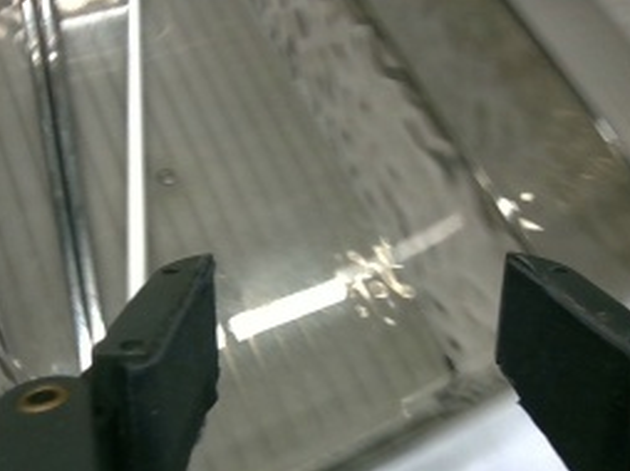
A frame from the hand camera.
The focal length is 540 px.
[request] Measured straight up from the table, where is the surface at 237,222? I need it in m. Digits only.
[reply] 0.000
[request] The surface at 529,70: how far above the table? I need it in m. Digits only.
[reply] 0.065
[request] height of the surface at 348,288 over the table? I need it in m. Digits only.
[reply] 0.000
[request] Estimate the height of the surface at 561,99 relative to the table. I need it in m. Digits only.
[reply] 0.070
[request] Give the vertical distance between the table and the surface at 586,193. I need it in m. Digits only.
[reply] 0.055
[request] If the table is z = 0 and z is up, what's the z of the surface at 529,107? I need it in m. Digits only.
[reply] 0.056
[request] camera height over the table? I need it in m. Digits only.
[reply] 0.202
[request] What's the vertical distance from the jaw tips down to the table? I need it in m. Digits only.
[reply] 0.098
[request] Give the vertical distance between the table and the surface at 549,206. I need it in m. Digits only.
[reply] 0.036
